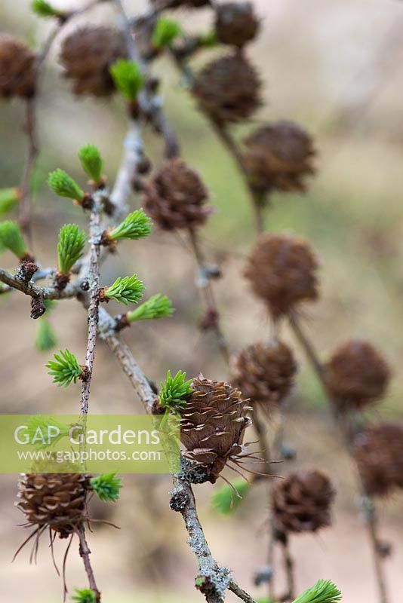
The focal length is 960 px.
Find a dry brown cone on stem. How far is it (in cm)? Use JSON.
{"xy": [214, 426], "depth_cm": 26.8}
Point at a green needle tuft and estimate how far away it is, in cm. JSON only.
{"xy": [69, 246], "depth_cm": 28.9}
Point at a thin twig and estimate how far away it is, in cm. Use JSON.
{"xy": [92, 301], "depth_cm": 26.3}
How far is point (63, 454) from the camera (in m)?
0.264
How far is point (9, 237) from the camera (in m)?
0.328
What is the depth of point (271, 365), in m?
0.383
